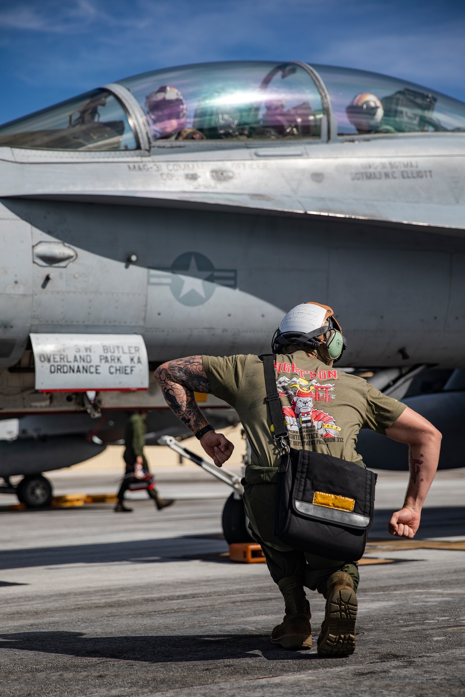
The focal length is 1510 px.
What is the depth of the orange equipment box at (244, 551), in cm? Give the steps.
Edge pixels: (229, 553), (263, 552)
True span ≈ 35.1 cm
Apparent span = √((263 - 229)² + (553 - 552)²) = 34 px
Depth = focal length × true span / apparent span = 1510 × 35.1 / 34 = 1558.9 cm
